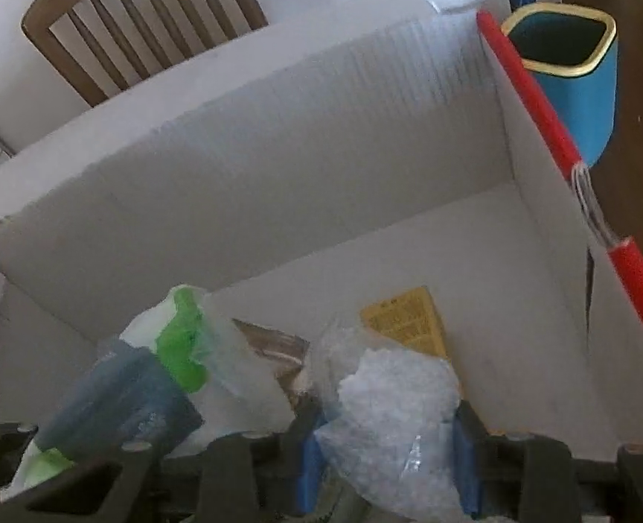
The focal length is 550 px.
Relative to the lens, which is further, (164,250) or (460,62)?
(164,250)

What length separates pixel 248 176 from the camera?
10.25 inches

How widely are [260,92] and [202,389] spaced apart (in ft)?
0.414

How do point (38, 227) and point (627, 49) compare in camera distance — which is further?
point (627, 49)

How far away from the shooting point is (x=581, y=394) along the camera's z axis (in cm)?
20.8

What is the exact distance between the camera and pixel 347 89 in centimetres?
22.8

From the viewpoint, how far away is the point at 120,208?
0.864 feet

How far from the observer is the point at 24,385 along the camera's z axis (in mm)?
265

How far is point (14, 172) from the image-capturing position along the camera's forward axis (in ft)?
1.782

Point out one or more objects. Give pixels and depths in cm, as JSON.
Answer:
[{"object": "yellow packet", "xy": [408, 322], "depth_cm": 22.3}, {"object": "blue bin", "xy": [566, 80], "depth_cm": 93.6}]

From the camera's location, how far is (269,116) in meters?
0.236

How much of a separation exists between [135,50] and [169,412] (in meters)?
1.141

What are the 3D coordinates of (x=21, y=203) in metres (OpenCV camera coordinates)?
(-0.301, -0.059, 0.495)

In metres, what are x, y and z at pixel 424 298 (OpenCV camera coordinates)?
(0.043, 0.015, 0.226)

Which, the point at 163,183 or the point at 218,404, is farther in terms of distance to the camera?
the point at 163,183

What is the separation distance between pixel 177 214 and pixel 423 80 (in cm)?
13.5

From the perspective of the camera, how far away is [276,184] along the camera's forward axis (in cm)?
26.6
